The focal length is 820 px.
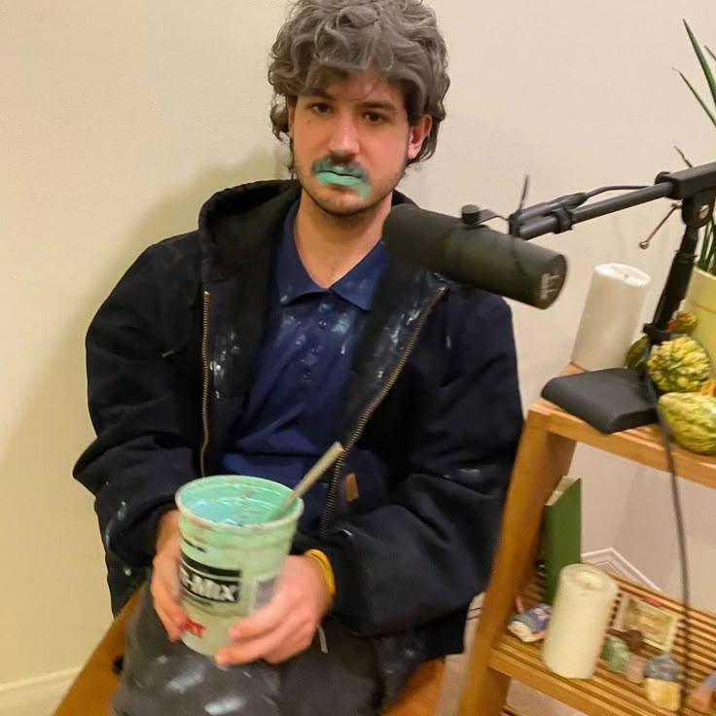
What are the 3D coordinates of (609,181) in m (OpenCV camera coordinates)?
(0.41, -0.29, 1.34)

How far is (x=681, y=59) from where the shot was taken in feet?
4.22

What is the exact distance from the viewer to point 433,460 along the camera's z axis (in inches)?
40.2

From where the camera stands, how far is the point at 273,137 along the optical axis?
3.88 ft

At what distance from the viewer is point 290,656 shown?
2.82ft

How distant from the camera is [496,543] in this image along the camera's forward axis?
1.03 m

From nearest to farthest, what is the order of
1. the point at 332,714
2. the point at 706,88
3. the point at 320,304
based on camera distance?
the point at 332,714, the point at 320,304, the point at 706,88

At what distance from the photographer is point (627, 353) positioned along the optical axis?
3.59ft

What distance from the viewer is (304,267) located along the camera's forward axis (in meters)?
1.08

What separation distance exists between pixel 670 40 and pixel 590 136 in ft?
0.60

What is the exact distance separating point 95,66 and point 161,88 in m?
0.09

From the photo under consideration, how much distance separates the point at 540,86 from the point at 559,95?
38 mm

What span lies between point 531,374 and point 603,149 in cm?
41

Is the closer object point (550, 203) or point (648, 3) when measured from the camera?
point (550, 203)

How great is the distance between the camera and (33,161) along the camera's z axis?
1068mm

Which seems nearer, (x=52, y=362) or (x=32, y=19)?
(x=32, y=19)

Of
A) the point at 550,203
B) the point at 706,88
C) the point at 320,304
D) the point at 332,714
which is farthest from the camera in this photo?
the point at 706,88

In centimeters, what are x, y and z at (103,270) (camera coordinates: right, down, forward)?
(-36, -12, 116)

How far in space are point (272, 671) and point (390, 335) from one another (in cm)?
41

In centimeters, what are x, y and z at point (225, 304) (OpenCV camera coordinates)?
(-17, -7, 103)

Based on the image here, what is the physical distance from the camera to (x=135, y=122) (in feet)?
3.57

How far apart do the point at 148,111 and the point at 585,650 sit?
91 centimetres
